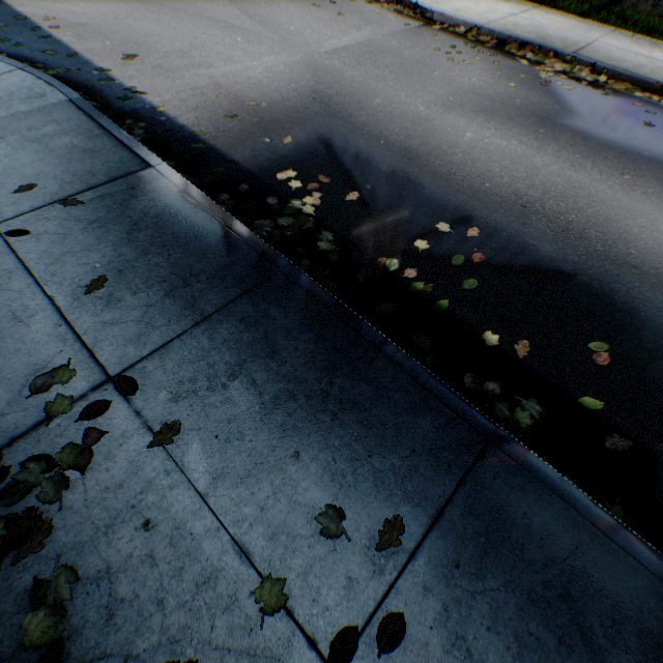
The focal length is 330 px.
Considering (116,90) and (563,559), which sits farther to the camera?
(116,90)

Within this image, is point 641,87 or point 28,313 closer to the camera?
point 28,313

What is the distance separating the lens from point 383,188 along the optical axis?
12.1 feet

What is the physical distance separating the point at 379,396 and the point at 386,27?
8.44 m

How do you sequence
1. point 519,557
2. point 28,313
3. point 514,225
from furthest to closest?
point 514,225, point 28,313, point 519,557

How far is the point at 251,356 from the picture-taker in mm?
2162

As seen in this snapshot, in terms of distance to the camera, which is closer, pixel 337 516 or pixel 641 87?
pixel 337 516

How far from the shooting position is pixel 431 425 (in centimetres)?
200

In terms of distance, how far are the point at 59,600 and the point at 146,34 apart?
25.7ft

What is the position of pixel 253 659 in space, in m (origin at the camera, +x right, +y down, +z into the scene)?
(-0.32, 1.36, 1.38)

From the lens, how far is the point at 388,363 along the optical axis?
87.3 inches

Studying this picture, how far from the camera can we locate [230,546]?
1.59 m

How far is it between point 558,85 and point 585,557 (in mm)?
7469

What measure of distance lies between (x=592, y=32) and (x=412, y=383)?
10.1m

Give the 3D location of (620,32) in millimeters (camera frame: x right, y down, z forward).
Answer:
(6510, -6744, 7480)

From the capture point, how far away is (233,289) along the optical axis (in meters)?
2.46

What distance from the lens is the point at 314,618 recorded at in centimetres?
146

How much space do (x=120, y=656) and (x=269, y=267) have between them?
2.25 metres

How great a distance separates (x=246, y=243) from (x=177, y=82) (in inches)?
150

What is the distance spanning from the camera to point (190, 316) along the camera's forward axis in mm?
2301

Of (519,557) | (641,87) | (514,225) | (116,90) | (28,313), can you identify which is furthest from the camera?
(641,87)

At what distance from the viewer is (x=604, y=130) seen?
500 cm

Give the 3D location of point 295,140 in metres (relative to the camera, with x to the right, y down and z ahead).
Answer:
(-0.44, -2.38, 4.12)
